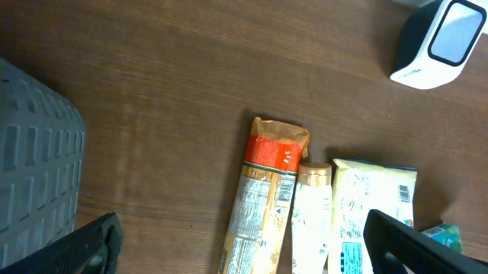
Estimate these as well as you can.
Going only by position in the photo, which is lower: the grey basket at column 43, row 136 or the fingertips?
In the photo, the fingertips appear lower than the grey basket at column 43, row 136.

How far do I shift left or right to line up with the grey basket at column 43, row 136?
Taken left-right from the claw, the grey basket is located 15.6 centimeters to the left.

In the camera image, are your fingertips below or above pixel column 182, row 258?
In the camera image, the fingertips are above pixel column 182, row 258.

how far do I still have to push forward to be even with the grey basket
Along where the gripper points, the separation between its tips and the grey basket is 9.9 centimeters.

